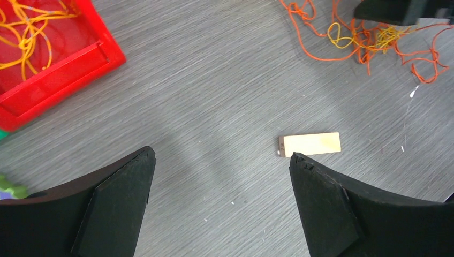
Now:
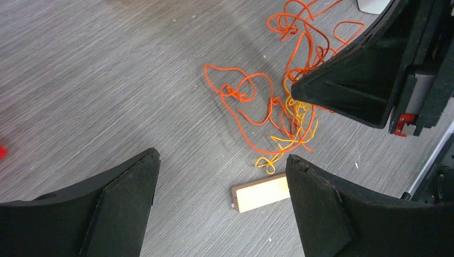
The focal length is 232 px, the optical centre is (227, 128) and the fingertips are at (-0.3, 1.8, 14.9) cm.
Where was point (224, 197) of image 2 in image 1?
[271, 143]
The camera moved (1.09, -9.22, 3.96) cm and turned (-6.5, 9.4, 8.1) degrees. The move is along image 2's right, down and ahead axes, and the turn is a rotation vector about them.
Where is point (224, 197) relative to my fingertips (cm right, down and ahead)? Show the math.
Match in image 1: (271, 143)
Lens distortion: small
Corrected for the turn = (271, 143) rotated by (6.5, -9.4, -8.1) degrees = (232, 113)
Disparity in y = 113 - 197 = -84 px
Pixels from centre = 113 - 128 = -15 px
Depth = (focal length · move down - pixels from centre · move ahead) / disparity = (232 · (-9.22) - (-15) · 3.96) / (-84) = (-2139.04 - (-59.4)) / (-84) = -2079.64 / (-84) = 24.8 cm
Right of the camera = (x - centre x) · depth / focal length = (224 - 227) · 24.8 / 232 = -0.3 cm
Down from the camera = (y - centre y) · depth / focal length = (197 - 128) · 24.8 / 232 = 7.4 cm
Offset = (right, down, depth) - fingertips = (-0.3, 7.4, 24.8) - (-0.3, 1.8, 14.9) = (0.0, 5.6, 9.9) cm
Between the fingers? no
